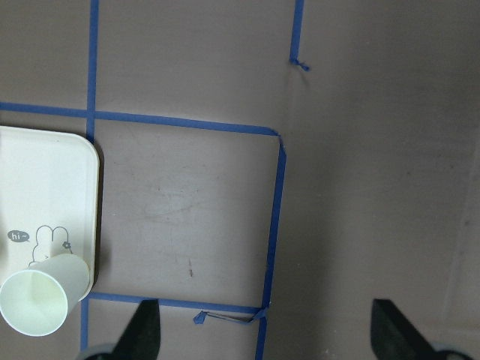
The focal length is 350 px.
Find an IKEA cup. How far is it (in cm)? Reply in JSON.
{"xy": [39, 295], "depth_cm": 43.5}
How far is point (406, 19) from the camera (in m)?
0.410
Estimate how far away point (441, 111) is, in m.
0.425
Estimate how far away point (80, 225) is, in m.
0.449
